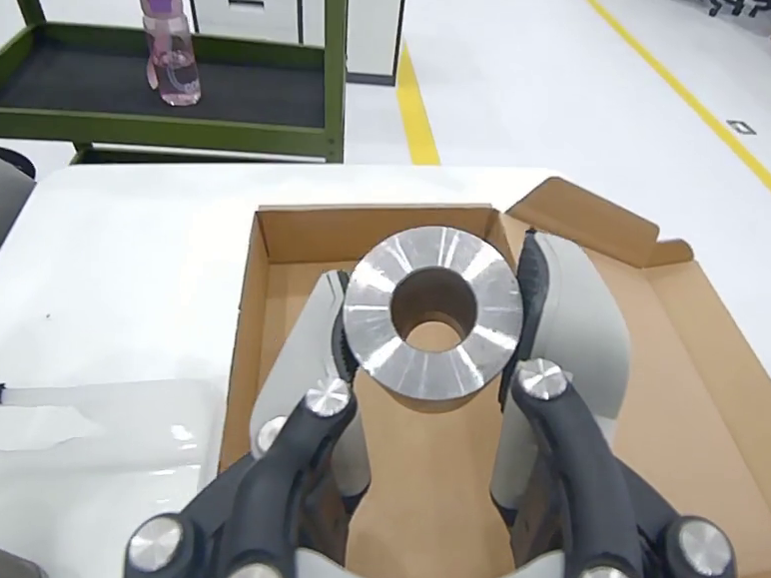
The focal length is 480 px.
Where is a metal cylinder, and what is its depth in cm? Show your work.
Pixel: (448, 277)
Edge pixels: (379, 383), (487, 243)
Apparent span = √((487 - 379)² + (383 - 243)²) = 177 px
True span ≈ 4.0 cm
Depth = focal length × true span / apparent span = 480 × 4.0 / 177 = 10.8 cm
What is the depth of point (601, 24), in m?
2.75
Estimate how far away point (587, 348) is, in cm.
9.8
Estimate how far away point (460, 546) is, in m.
0.32
